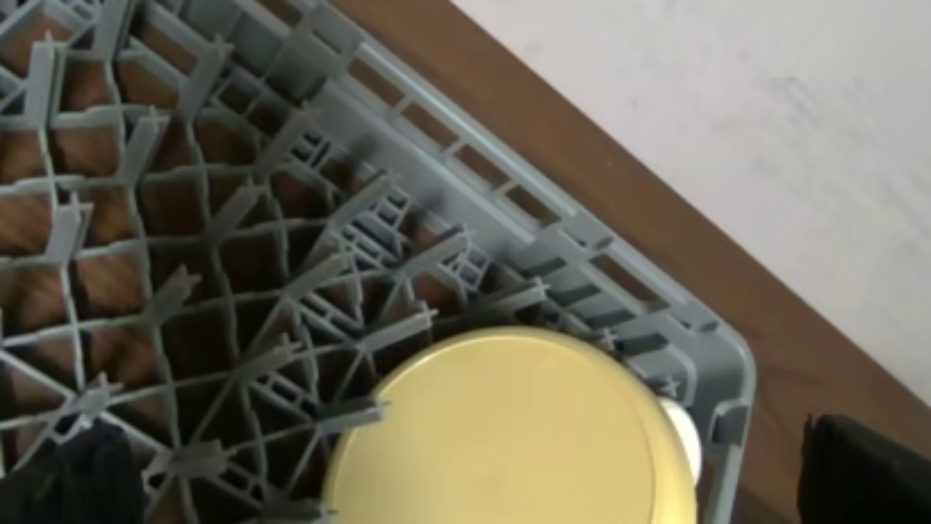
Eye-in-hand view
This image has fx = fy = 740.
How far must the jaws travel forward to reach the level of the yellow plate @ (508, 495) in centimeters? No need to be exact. 17
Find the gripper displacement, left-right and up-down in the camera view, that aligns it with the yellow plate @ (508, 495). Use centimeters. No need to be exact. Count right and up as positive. 2, -20
